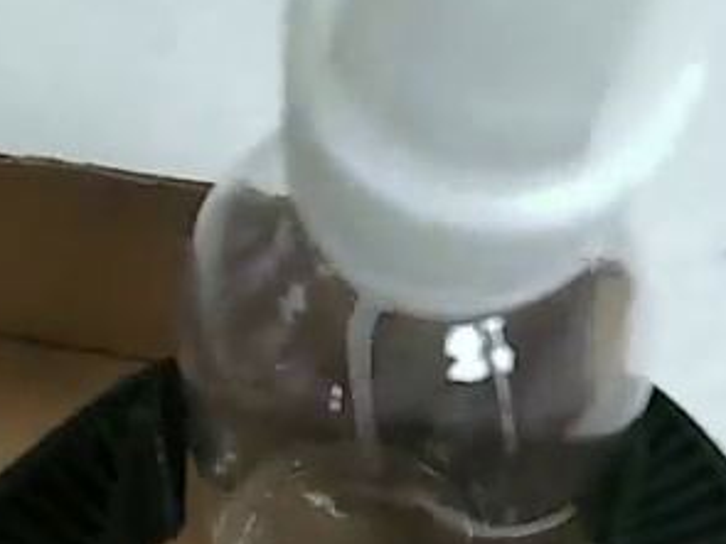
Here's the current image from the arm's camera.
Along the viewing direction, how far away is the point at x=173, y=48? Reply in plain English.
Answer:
The distance between the lens and the point at x=173, y=48 is 220 millimetres.
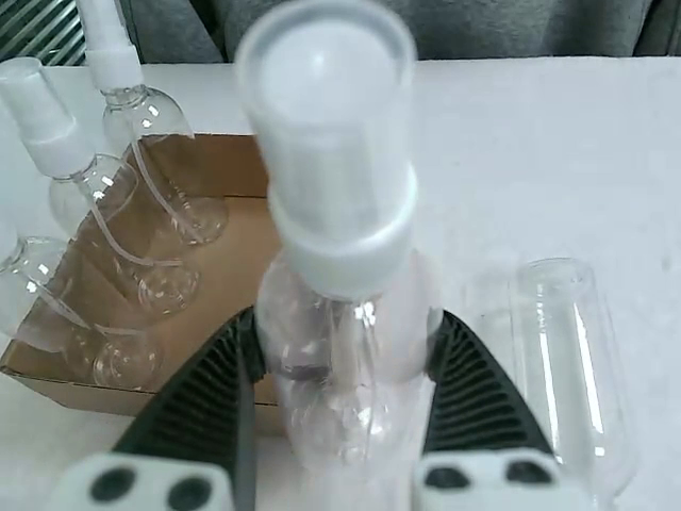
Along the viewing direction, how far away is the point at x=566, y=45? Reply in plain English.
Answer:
The distance between the lens and the point at x=566, y=45 is 438 millimetres.
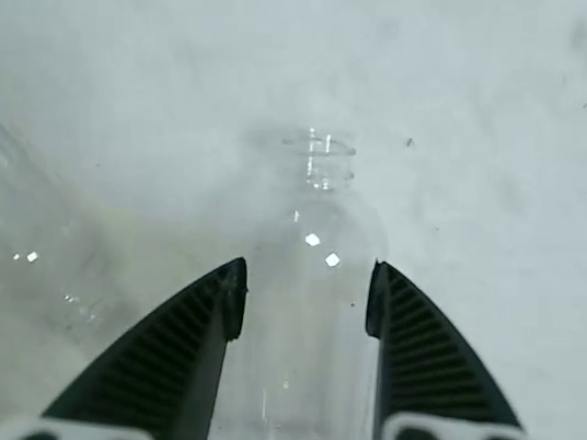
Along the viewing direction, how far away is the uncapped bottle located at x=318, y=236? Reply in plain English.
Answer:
The distance between the lens and the uncapped bottle located at x=318, y=236 is 168 millimetres.
